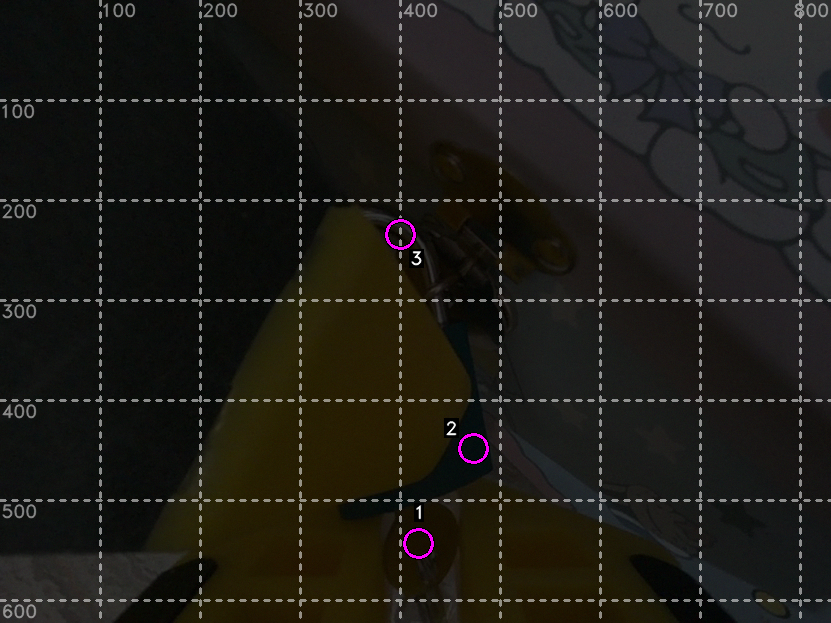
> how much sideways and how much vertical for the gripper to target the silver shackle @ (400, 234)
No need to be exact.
Left 0.00 m, up 0.05 m.
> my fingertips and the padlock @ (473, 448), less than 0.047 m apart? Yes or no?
Yes.
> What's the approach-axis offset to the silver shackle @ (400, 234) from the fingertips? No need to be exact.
0.01 m.
